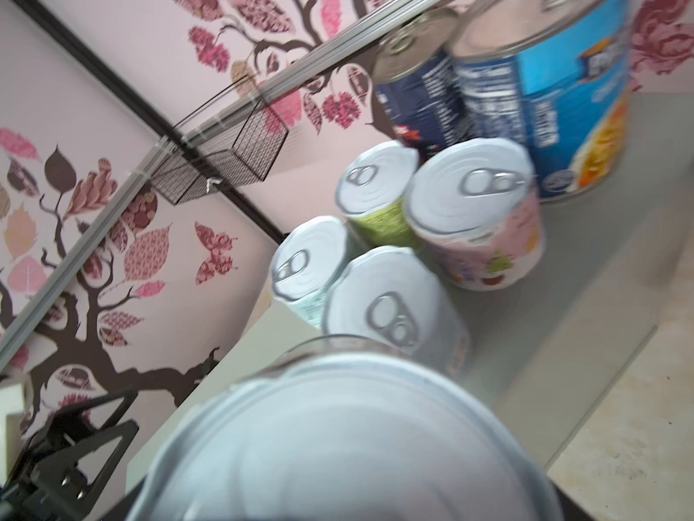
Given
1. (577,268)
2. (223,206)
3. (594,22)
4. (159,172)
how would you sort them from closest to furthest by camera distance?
(594,22)
(577,268)
(159,172)
(223,206)

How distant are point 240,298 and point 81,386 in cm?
42.2

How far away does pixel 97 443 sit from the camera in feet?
1.021

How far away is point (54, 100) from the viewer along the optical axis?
60.9 cm

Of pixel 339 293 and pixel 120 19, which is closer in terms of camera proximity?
pixel 339 293

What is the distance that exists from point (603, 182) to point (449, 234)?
0.398ft

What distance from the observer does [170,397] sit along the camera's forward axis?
2.600 feet

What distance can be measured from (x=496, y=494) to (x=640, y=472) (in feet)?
1.590

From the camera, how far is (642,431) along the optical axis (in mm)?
374

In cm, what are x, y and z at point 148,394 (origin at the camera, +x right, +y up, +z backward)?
(-50.7, -31.9, -75.3)

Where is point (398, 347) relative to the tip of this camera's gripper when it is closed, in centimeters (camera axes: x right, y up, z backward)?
(2.8, 0.6, -5.1)

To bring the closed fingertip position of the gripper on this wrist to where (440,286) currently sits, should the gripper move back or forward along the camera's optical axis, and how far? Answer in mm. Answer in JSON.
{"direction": "forward", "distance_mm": 56}

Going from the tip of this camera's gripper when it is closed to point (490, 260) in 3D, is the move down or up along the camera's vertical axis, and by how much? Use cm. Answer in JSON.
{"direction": "up", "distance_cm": 4.7}

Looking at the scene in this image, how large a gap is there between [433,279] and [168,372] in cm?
86.8

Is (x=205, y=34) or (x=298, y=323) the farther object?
(x=205, y=34)

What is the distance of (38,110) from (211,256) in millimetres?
472

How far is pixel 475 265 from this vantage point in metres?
0.181

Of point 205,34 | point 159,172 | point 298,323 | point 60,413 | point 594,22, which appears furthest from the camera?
point 159,172

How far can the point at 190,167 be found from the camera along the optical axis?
0.821 meters

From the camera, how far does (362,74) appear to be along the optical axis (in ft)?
1.773

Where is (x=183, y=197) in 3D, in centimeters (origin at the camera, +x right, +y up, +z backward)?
(-45.7, 16.6, -80.2)

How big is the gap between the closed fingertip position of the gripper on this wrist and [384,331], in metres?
0.065

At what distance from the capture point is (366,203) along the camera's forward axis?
0.226 metres

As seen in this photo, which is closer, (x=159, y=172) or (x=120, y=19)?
(x=120, y=19)

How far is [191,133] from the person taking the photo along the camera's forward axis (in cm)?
76.5

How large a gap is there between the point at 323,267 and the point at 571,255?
6.31 inches

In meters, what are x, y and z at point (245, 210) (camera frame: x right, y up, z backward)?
(-0.342, 0.159, -0.974)
